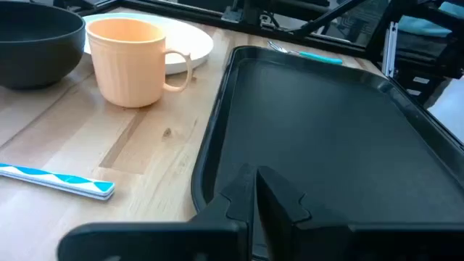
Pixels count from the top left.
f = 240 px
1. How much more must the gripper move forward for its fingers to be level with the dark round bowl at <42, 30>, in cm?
25.4 cm
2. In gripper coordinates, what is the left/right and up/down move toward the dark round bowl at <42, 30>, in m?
left: 0.277 m, then up: 0.079 m
